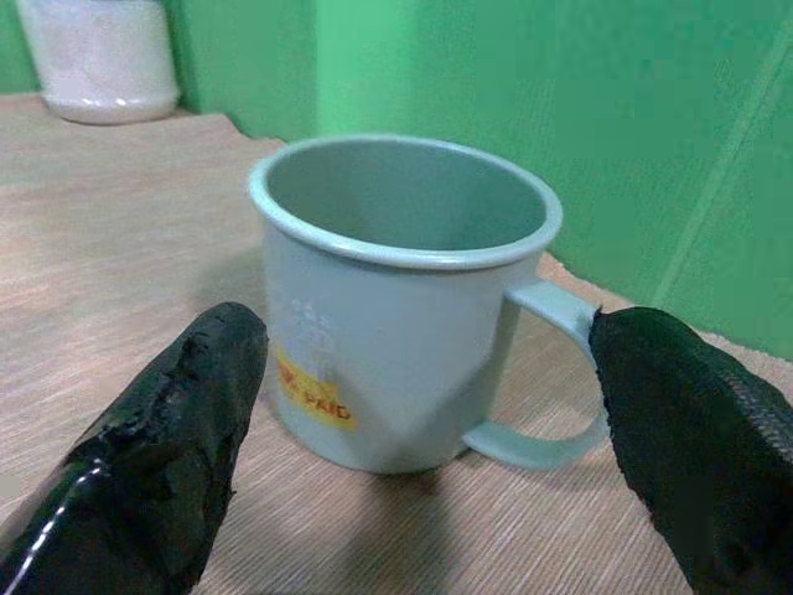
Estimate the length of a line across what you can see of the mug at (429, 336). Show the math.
Actual size ≈ 10.4 cm
Edge pixels: (411, 138), (442, 462)
Size in pixels = √((442 - 411)² + (462 - 138)²) = 325 px
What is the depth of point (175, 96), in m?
0.442
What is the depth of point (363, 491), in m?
0.143
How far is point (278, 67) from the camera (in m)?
0.361
